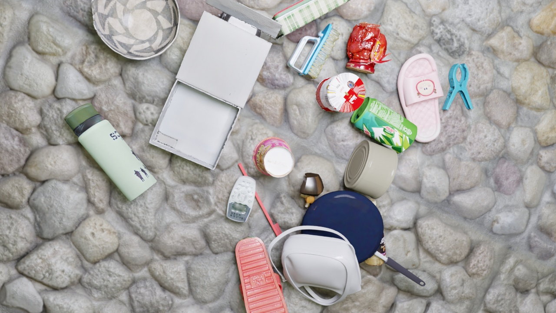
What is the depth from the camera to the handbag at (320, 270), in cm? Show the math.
Opposite edges: (271, 265), (359, 265)
True size parallel to the image plane ≈ 21.2 cm
Size in the image = 359 − 271 = 88 px
Focal length ≈ 400 px
Depth = focal length × true size / size in the image = 400 × 21.2 / 88 = 96.4 cm
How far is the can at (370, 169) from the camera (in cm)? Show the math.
Opposite edges: (381, 145), (361, 193)
True size parallel to the image plane ≈ 12.5 cm
Size in the image = √((381 − 361)² + (193 − 145)²) = 52 px
Depth = focal length × true size / size in the image = 400 × 12.5 / 52 = 96.2 cm
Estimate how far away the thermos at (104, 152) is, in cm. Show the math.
Opposite edges: (75, 108), (145, 191)
True size parallel to the image plane ≈ 24.4 cm
Size in the image = √((145 − 75)² + (191 − 108)²) = 109 px
Depth = focal length × true size / size in the image = 400 × 24.4 / 109 = 89.5 cm
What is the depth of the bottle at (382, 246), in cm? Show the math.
Opposite edges: (375, 199), (374, 265)
True size parallel to the image plane ≈ 17.0 cm
Size in the image = √((375 − 374)² + (265 − 199)²) = 66 px
Depth = focal length × true size / size in the image = 400 × 17.0 / 66 = 103.0 cm
